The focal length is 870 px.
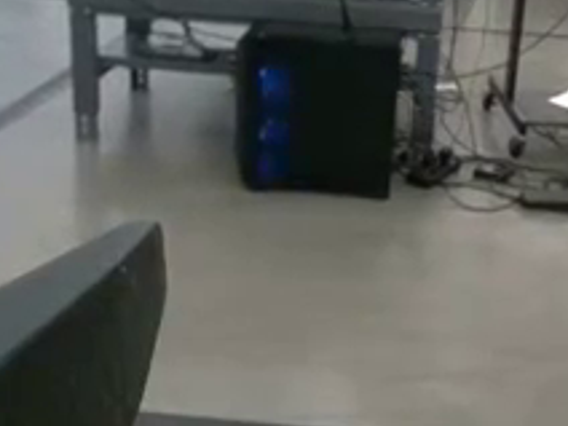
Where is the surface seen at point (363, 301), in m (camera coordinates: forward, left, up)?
(1.697, -0.156, -0.167)

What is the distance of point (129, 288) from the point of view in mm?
99

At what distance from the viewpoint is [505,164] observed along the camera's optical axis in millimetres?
2179

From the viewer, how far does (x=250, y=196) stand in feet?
6.870

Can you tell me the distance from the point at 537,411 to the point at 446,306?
0.313 m

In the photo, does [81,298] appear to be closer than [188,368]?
Yes

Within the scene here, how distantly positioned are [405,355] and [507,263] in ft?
1.323

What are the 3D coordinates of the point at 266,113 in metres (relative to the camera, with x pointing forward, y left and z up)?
(2.059, 0.035, 0.234)

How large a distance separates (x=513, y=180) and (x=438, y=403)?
0.875 metres

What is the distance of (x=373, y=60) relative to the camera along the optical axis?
1.967m

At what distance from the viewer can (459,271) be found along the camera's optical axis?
5.915 ft

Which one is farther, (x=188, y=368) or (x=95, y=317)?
(x=188, y=368)

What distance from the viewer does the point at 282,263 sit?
71.50 inches

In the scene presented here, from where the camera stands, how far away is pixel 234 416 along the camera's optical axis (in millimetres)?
1407

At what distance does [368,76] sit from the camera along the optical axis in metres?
1.985

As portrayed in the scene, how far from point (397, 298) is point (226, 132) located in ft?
2.973

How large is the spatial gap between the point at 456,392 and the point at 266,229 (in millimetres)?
637

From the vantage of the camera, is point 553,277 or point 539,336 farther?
point 553,277

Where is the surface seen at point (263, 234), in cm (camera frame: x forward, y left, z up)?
(193.2, 3.7, -4.3)

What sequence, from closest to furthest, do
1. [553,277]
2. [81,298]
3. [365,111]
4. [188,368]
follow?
1. [81,298]
2. [188,368]
3. [553,277]
4. [365,111]

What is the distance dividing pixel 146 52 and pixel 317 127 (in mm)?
529

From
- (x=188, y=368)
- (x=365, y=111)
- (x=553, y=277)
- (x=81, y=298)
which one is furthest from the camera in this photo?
(x=365, y=111)

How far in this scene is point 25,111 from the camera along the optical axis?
8.223 ft
